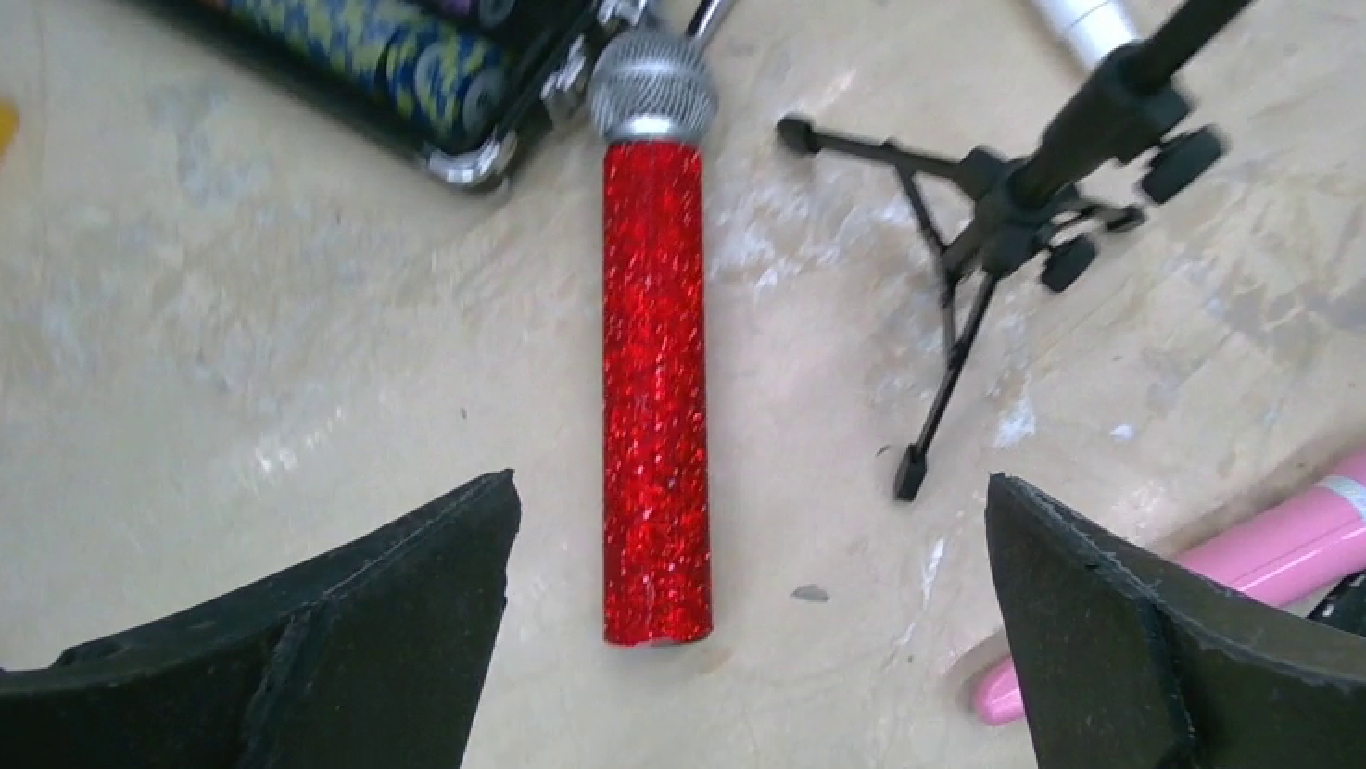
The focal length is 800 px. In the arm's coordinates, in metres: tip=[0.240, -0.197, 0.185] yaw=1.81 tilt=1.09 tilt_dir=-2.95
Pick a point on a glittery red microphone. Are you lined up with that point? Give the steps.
Glittery red microphone: at (653, 91)
Spot straight below the gripper: (730, 525)
Gap right in the picture ≈ -0.033 m
Gap up in the picture ≈ 0.155 m
Picture right, in the arm's axes = (cos(yaw), sin(yaw)) = (cos(1.81), sin(1.81)) = (-0.237, 0.972)
Picture up, in the arm's axes = (-sin(yaw), cos(yaw)) = (-0.972, -0.237)
Move = gap right × picture right + gap up × picture up = -0.033 × (-0.237, 0.972) + 0.155 × (-0.972, -0.237) = (-0.143, -0.069) m
New position = tip + move = (0.240, -0.197) + (-0.143, -0.069) = (0.097, -0.266) m
Length of the move = √((-0.143)² + (-0.069)²) = 0.159 m
Lined up (within 0.02 m)? 0.159 ≥ 0.02, so no
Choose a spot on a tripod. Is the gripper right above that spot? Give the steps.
Tripod: at (1124, 113)
Spot straight below the gripper: (730, 525)
Gap right in the picture ≈ 0.086 m
Gap up in the picture ≈ 0.087 m
Picture right, in the arm's axes = (cos(yaw), sin(yaw)) = (cos(1.81), sin(1.81)) = (-0.237, 0.972)
Picture up, in the arm's axes = (-sin(yaw), cos(yaw)) = (-0.972, -0.237)
Move = gap right × picture right + gap up × picture up = 0.086 × (-0.237, 0.972) + 0.087 × (-0.972, -0.237) = (-0.105, 0.063) m
New position = tip + move = (0.240, -0.197) + (-0.105, 0.063) = (0.135, -0.134) m
Length of the move = √((-0.105)² + 0.063²) = 0.122 m
Lined up (within 0.02 m)? 0.122 ≥ 0.02, so no
